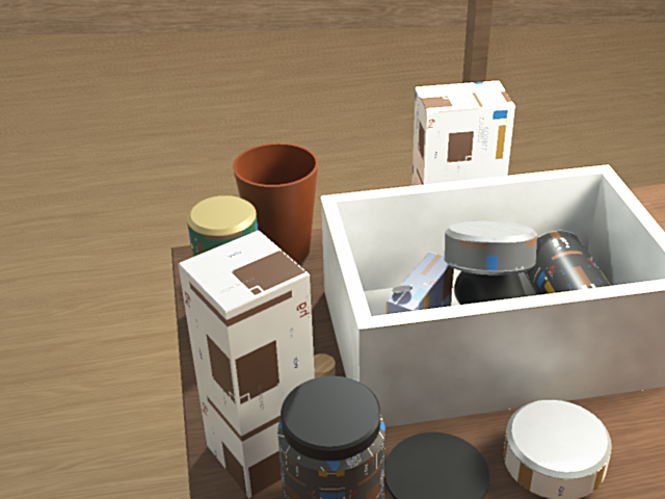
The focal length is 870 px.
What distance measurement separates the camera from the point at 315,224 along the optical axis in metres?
2.64

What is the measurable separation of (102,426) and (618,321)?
4.981ft

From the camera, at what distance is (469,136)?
2.990 ft

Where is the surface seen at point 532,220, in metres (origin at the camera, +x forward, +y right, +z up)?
(0.903, 0.208, 0.030)

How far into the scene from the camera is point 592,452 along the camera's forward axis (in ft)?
2.29

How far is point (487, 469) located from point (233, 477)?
213mm

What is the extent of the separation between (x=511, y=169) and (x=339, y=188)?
0.58 meters

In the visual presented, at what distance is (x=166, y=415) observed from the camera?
2.03m

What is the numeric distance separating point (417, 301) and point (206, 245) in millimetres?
205

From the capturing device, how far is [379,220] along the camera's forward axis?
0.87 m

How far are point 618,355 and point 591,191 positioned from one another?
199 millimetres

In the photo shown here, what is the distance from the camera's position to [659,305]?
738 millimetres

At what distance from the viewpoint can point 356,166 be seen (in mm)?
2911

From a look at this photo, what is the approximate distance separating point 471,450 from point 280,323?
0.22 metres

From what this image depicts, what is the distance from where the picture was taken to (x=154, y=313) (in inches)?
91.45

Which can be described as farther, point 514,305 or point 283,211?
point 283,211

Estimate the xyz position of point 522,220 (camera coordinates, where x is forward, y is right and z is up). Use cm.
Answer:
(90.1, 19.7, 3.0)

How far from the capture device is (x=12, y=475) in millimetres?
1895

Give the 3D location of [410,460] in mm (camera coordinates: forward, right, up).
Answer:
(736, 66, -178)
